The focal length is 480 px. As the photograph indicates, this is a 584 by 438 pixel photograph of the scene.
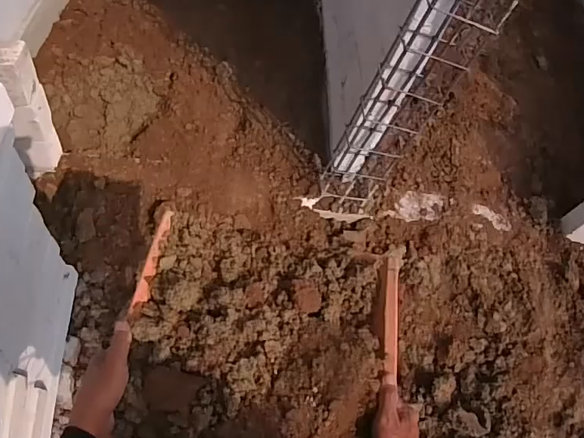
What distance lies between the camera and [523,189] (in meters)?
1.877

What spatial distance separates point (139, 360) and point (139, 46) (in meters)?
1.696

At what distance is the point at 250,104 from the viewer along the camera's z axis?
1.780 metres

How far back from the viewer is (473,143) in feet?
6.261

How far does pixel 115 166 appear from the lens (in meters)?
1.538

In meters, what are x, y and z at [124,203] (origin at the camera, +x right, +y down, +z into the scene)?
(-0.543, -0.056, 1.492)

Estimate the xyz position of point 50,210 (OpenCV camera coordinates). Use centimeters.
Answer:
(-80.1, -4.5, 145.6)

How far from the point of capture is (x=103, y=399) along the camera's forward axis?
0.473 m

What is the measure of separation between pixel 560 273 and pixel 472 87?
2.962 ft

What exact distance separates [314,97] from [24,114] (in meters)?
1.100

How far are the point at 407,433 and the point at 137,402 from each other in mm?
325

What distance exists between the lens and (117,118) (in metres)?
1.685

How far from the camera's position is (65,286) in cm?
124.7

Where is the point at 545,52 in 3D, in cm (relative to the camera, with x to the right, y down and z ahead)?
(144.0, -96.0, 229.0)

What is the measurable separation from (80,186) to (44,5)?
3.317ft

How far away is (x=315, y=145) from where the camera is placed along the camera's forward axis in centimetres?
177.5

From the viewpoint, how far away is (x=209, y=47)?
1.844 meters

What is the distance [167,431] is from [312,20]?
6.259 feet
